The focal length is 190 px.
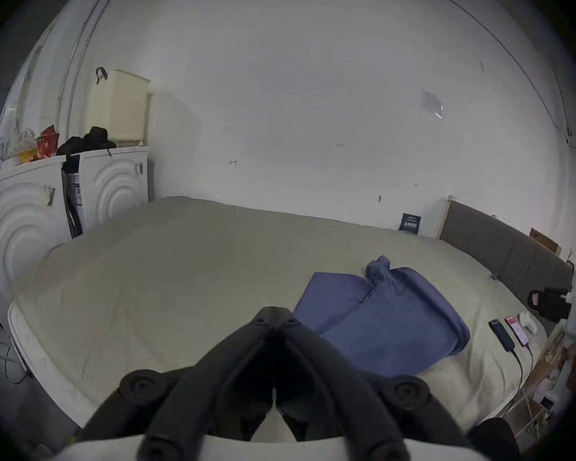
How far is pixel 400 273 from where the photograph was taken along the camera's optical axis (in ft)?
1.770

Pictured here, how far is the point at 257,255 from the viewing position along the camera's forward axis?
619 mm

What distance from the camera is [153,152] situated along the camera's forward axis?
3.505 feet

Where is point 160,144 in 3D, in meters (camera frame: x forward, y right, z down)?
(1.050, -0.879, -0.606)

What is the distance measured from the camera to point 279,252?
0.661 m

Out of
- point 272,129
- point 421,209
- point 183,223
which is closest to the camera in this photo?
point 183,223

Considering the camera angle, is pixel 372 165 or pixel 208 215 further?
pixel 372 165

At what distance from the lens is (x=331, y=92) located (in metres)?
0.944

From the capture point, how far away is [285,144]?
3.519 feet

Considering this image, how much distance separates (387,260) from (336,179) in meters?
0.690

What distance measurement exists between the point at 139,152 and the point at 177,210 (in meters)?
0.495

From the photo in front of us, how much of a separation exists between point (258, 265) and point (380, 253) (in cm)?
54.2

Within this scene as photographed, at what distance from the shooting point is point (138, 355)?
21.0cm

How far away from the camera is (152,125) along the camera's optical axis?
0.992m

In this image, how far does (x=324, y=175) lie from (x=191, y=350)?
1.103 m

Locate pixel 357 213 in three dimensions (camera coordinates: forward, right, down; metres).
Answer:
(1.216, 0.461, -0.114)

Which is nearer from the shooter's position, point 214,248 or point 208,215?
point 214,248

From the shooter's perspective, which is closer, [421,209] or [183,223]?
[183,223]

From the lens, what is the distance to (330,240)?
0.844 meters

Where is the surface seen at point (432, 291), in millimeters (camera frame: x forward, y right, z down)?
(454, 438, 182)

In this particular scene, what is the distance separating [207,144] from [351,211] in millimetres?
1031

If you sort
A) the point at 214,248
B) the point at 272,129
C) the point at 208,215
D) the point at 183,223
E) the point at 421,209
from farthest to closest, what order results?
the point at 421,209, the point at 272,129, the point at 208,215, the point at 183,223, the point at 214,248

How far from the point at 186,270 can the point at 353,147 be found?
1.100 metres
